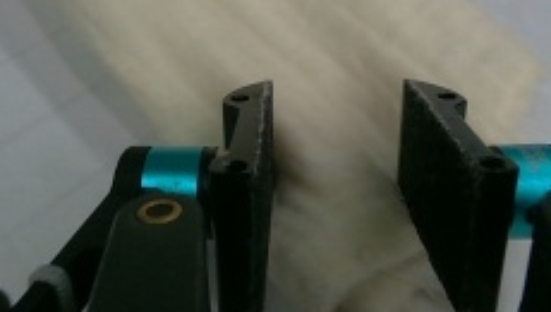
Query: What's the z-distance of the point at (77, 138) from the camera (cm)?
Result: approx. 11.7 centimetres
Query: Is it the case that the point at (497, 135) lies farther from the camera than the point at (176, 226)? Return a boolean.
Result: true
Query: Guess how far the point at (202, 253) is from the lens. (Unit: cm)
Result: approx. 6.2 centimetres
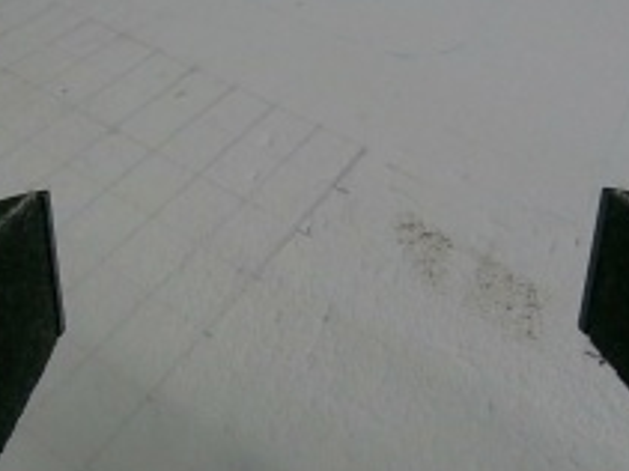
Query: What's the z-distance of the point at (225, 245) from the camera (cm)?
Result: approx. 19.8 centimetres
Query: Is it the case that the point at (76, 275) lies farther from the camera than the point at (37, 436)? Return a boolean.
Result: true
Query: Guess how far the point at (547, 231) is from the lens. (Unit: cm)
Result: approx. 21.9 centimetres
